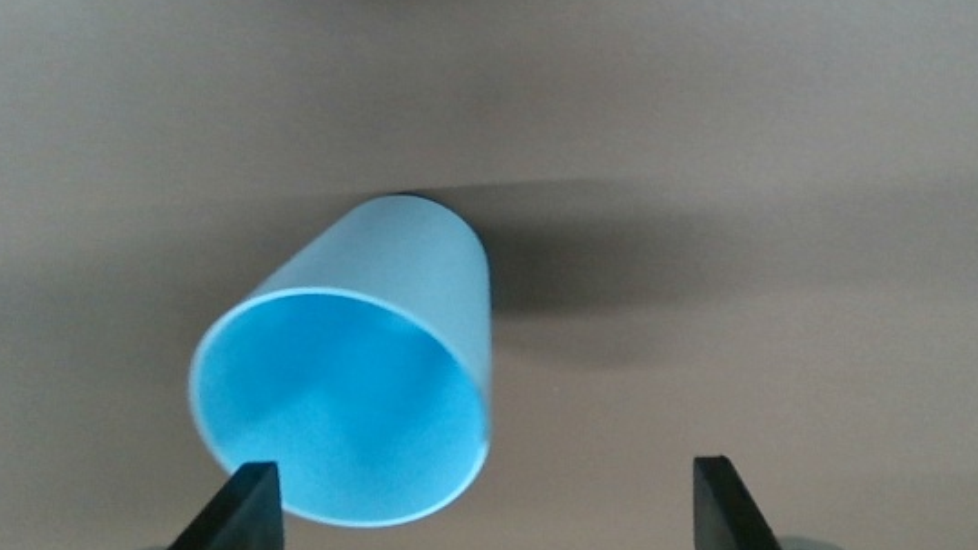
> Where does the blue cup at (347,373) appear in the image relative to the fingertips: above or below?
above
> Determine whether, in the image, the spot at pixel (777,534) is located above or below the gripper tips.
below
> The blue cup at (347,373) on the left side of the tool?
yes
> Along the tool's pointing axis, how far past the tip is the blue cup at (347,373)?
7.6 cm
